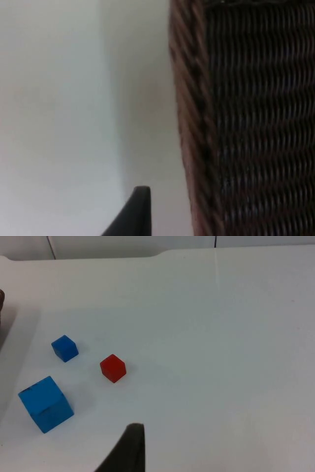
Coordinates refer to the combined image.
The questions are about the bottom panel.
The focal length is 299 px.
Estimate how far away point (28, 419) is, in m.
0.45
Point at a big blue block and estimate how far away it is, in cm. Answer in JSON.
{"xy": [46, 404], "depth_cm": 40.6}
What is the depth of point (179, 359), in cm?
50.7
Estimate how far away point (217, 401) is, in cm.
44.8
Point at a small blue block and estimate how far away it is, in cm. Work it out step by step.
Location: (64, 348)
Opposite edges: (58, 338), (72, 358)
Size in the image = √((72 − 58)² + (358 − 338)²) = 24 px
Actual size ≈ 4.0 cm
Depth = focal length × actual size / size in the image = 299 × 4.0 / 24 = 49.8 cm
